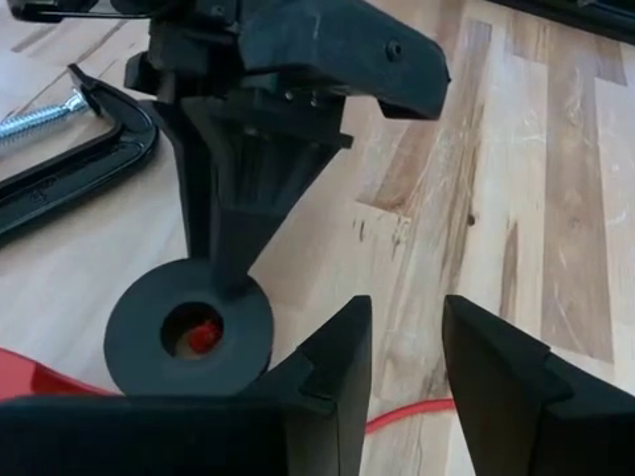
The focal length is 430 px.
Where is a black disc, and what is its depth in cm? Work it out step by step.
Location: (172, 299)
Edge pixels: (107, 327), (271, 327)
Size in the image = 271 - 107 = 164 px
Actual size ≈ 6.7 cm
Distance = focal length × actual size / size in the image = 430 × 6.7 / 164 = 17.6 cm
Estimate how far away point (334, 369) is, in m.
0.067
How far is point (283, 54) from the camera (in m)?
0.103
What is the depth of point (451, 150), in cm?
31.4
